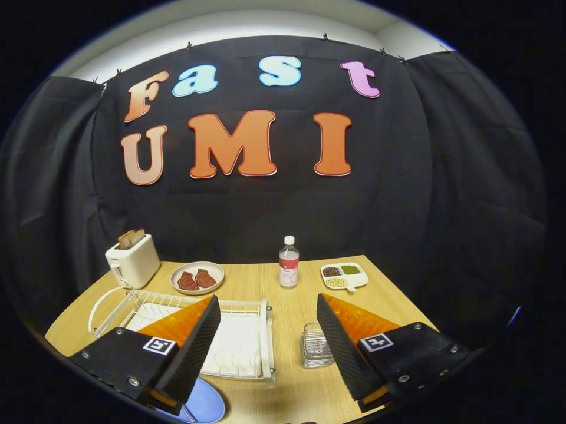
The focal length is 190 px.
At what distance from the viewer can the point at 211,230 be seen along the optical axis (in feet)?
2.486

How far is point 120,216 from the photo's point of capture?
709mm

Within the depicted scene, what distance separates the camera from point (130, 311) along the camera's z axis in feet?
1.143

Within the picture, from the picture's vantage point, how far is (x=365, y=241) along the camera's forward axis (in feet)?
2.633

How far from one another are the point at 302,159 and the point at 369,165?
0.290 m

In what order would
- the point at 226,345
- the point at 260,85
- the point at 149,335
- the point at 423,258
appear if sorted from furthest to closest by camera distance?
the point at 423,258 → the point at 260,85 → the point at 226,345 → the point at 149,335

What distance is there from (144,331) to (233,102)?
0.816m

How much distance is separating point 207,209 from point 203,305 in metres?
0.674

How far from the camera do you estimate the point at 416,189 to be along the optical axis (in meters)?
0.721

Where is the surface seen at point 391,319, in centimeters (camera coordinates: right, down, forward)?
(28.8, 30.6, 36.0)

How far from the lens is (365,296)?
477 mm

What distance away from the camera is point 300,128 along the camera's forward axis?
2.235 ft

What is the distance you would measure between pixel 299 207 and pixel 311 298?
39.6 cm

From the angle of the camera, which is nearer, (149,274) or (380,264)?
(149,274)

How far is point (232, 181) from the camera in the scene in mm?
717

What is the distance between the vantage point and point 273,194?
738 mm

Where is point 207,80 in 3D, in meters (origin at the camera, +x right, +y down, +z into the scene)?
(-0.300, -0.652, 0.586)

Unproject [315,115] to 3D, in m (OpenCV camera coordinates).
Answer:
(0.135, -0.436, 0.669)

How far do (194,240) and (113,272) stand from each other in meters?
0.395

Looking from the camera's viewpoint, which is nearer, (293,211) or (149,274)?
(149,274)

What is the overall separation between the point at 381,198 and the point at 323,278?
1.523 ft

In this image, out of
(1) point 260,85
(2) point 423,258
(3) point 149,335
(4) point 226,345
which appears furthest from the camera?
(2) point 423,258
